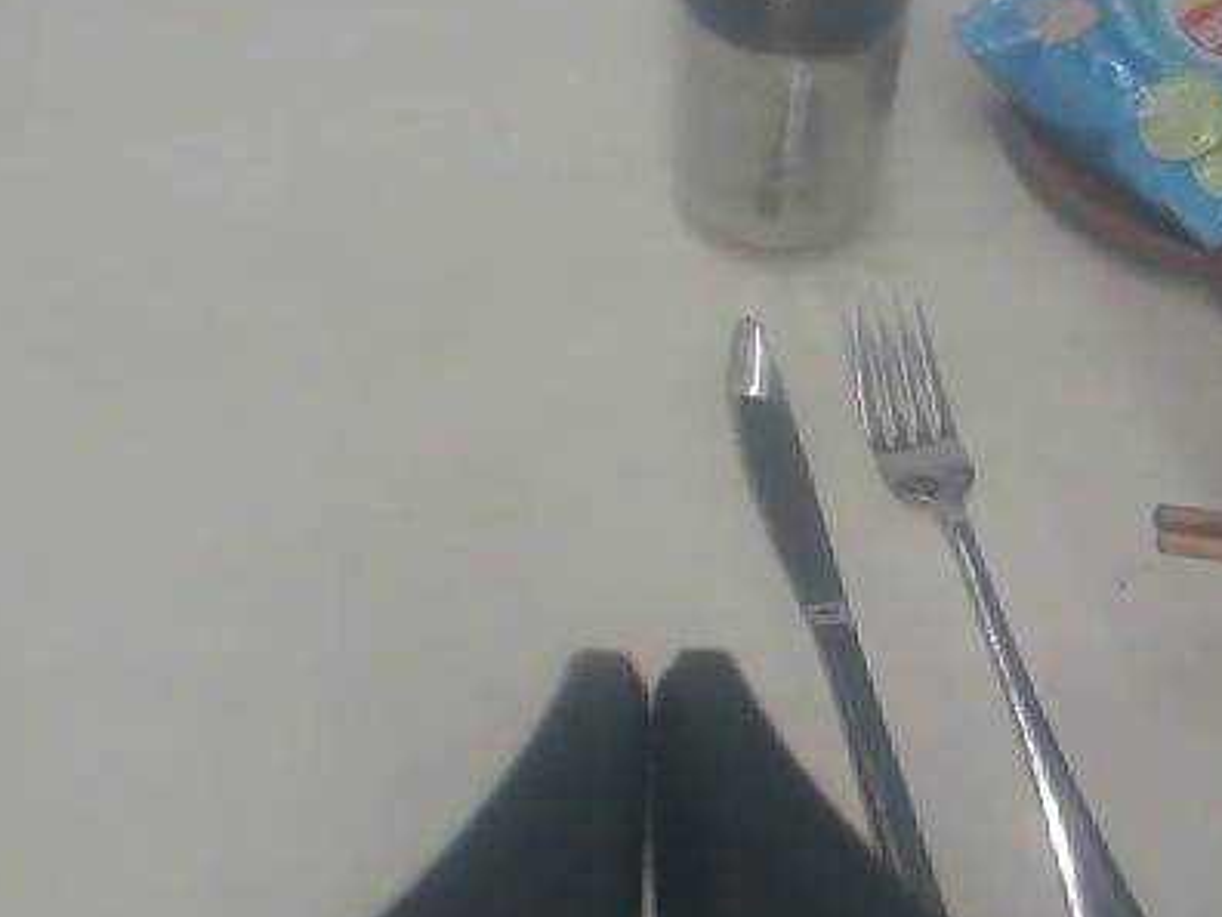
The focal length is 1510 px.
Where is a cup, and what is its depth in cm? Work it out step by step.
Pixel: (794, 4)
Endpoints: (677, 80), (893, 86)
Apparent span = sqrt((893 - 677)^2 + (86 - 80)^2) = 216 px
Physical span ≈ 6.1 cm
Distance = focal length * physical span / apparent span = 1510 * 6.1 / 216 = 42.6 cm
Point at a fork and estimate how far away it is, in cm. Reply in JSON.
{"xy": [902, 399], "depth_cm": 43.7}
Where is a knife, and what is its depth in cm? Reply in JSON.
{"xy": [766, 430], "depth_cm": 42.9}
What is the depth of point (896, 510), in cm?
41.5
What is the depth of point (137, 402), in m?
0.435
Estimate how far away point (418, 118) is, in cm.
51.4
